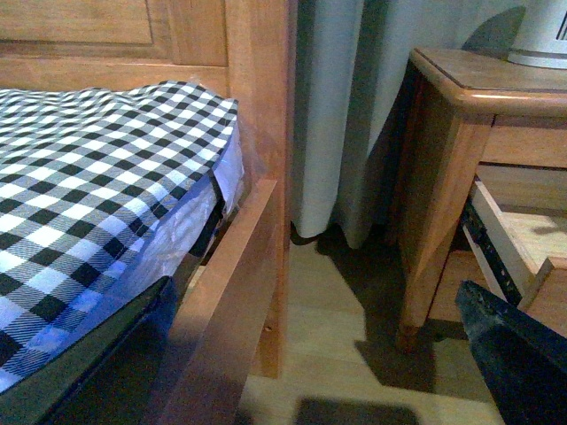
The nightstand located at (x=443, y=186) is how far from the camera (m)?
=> approx. 0.471 m
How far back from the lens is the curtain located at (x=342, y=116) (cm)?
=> approx. 76.1 cm
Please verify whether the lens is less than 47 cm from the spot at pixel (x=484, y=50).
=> no
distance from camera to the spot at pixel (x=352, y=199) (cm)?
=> approx. 87.7 cm
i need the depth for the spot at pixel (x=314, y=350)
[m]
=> approx. 0.669 m
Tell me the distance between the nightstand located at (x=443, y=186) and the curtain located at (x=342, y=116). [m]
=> approx. 0.350 m
